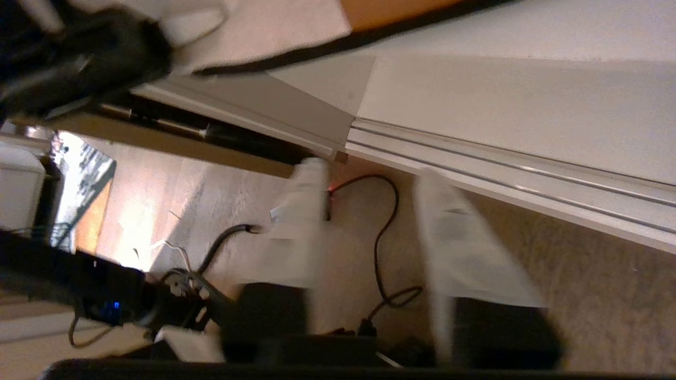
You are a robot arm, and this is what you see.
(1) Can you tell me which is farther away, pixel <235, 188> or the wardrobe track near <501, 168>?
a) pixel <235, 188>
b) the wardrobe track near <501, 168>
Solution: a
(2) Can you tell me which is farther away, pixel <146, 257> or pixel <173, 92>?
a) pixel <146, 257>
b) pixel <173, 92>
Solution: a
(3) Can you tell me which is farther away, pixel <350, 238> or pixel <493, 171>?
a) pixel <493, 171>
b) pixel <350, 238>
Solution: b
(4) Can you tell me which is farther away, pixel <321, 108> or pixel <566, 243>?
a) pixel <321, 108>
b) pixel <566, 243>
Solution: a
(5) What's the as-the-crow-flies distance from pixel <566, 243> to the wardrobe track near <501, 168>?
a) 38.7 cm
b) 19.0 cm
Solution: b
